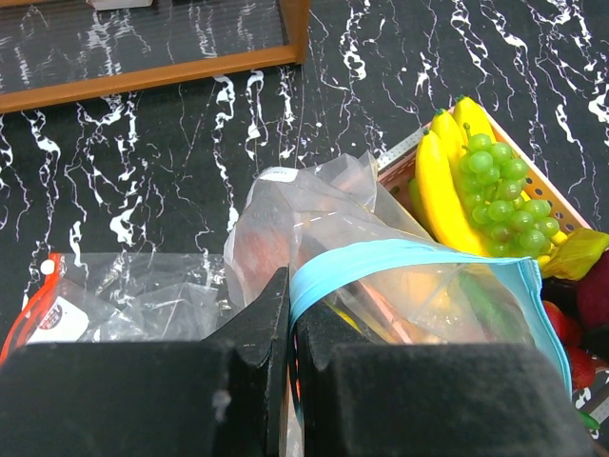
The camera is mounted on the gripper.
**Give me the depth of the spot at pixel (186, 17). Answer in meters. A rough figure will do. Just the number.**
0.48

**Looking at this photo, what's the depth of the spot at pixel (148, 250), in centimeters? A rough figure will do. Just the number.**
42

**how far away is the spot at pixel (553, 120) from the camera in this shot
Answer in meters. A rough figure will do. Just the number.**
0.47

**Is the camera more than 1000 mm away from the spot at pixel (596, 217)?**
Nope.

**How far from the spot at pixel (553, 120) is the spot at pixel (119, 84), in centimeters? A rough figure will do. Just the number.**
53

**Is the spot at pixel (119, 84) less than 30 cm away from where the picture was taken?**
Nope.

